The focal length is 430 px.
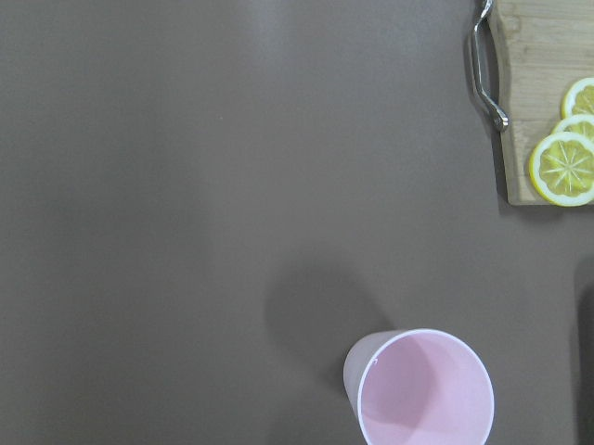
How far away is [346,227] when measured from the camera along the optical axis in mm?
326

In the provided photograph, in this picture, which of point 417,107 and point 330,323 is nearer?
point 330,323

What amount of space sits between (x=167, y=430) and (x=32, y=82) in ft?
0.872

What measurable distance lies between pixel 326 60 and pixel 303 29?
0.032 meters

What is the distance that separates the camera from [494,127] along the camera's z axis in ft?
1.158

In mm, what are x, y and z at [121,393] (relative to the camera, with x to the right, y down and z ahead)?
(-119, 114, 290)

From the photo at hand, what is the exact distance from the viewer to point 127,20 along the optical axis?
1.082ft

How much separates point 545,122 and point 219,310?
29.0 centimetres

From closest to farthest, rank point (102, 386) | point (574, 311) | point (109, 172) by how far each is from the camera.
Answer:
point (102, 386) < point (109, 172) < point (574, 311)

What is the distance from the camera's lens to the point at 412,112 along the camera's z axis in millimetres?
346

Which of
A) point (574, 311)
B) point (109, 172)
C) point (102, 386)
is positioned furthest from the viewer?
point (574, 311)

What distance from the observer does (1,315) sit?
0.288 meters

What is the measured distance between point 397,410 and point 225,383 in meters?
0.121

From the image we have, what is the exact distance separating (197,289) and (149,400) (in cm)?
8.0

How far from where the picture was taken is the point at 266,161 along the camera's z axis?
326 mm

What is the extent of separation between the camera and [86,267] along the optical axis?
11.80 inches

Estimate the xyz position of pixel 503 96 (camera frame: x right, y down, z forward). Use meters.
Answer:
(0.166, -0.103, 0.347)

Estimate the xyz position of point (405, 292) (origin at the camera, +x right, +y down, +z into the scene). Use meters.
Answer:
(0.081, 0.051, 0.324)

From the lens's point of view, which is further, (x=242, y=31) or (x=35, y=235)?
(x=242, y=31)

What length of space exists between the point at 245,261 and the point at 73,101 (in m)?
0.172

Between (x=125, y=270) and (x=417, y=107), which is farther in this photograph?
(x=417, y=107)

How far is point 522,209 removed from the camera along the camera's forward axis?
0.346 metres

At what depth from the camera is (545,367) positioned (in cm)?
32.8
